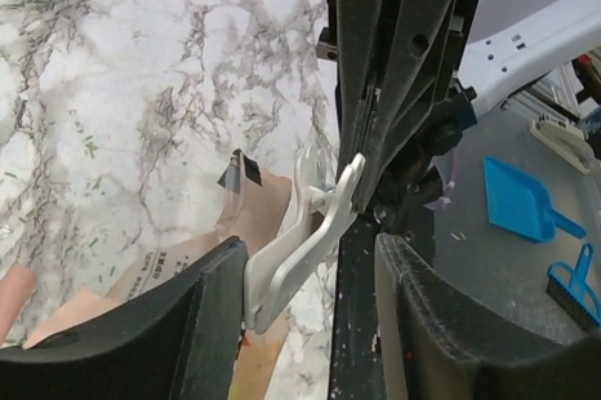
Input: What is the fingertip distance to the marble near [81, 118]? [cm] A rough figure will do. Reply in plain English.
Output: Around 36 centimetres, I'd say.
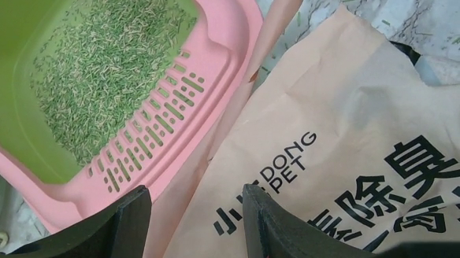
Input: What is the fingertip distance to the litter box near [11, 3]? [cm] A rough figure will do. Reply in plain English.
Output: Around 42 centimetres, I'd say.
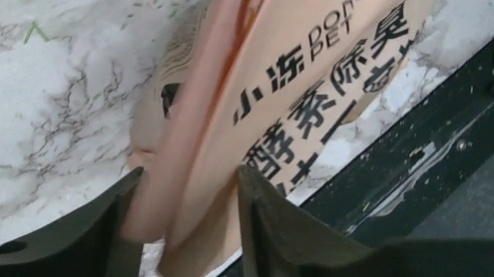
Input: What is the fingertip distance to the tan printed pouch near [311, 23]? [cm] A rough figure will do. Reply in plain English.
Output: Around 7 centimetres, I'd say.
